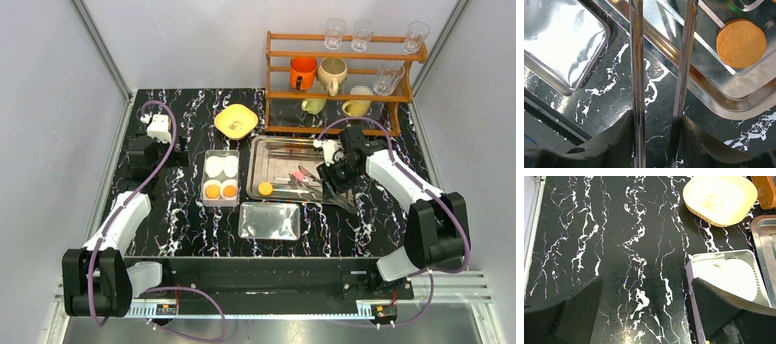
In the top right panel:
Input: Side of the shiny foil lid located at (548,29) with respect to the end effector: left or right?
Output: left
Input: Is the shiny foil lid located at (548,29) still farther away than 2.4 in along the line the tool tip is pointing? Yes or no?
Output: yes
